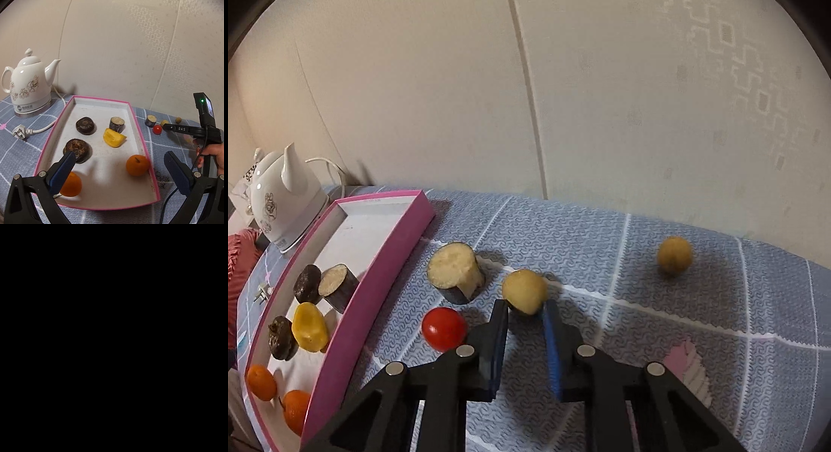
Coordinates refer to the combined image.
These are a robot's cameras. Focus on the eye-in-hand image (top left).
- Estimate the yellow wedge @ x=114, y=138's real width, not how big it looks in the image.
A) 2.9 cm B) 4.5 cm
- B
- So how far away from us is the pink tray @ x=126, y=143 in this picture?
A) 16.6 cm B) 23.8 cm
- B
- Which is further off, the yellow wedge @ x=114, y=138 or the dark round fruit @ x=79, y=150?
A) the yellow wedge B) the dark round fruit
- A
